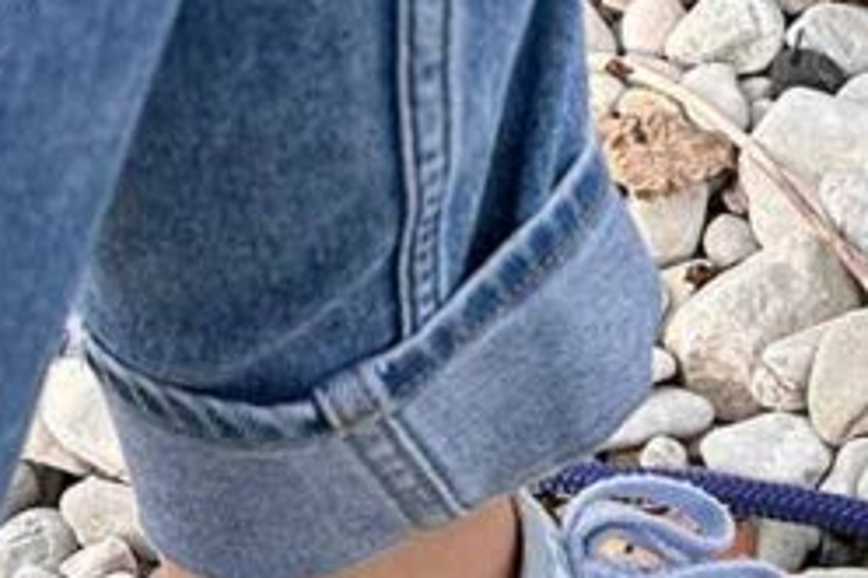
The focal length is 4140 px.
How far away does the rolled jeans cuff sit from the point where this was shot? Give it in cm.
92.0 centimeters
